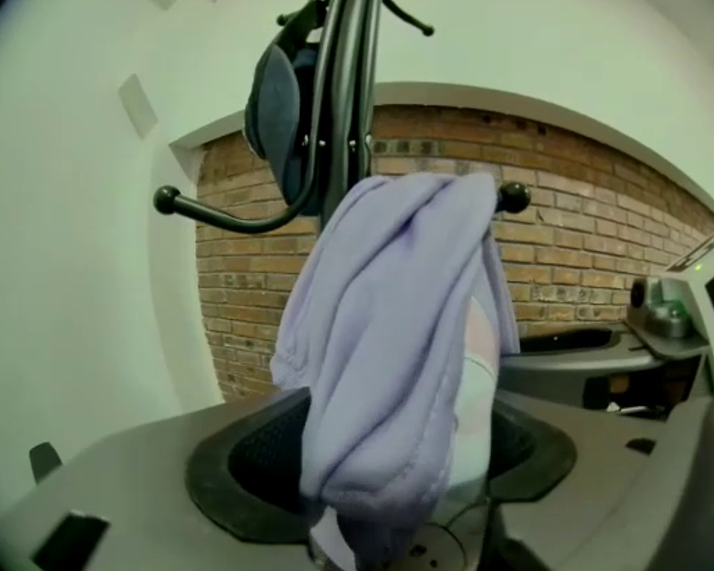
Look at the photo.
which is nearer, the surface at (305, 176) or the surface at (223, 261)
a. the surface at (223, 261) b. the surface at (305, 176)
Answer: b.
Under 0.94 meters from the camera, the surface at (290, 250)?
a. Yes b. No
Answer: a.
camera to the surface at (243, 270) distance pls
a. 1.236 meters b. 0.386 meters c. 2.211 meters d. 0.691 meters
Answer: d.
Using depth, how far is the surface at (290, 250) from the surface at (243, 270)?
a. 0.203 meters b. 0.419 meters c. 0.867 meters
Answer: a.
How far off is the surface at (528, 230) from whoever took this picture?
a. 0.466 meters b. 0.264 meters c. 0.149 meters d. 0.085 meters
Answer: a.
